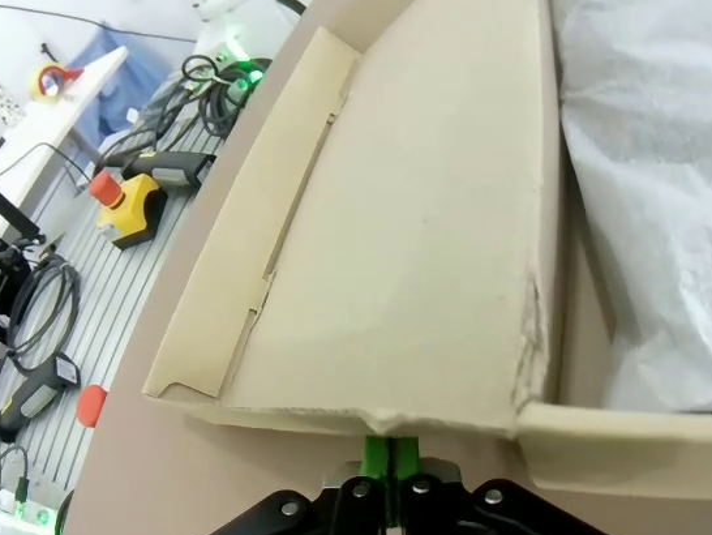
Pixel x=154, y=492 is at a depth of 9.5 in.
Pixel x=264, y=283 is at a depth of 10.4 in.
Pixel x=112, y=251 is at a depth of 23.4 in.
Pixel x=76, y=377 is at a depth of 18.8 in.
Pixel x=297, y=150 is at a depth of 12.3 in.
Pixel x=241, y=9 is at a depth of 26.9 in.
